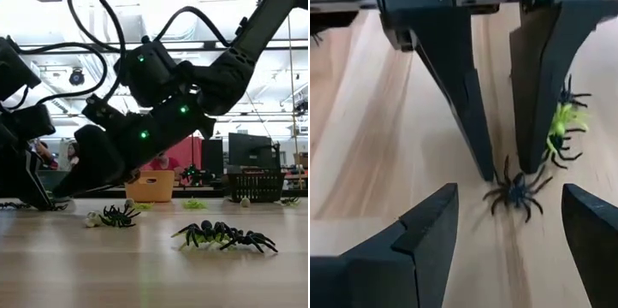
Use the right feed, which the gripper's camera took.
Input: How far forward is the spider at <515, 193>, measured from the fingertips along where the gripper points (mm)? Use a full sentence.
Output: Along where the gripper points, the separation between its tips and the spider at <515, 193> is 21 mm.
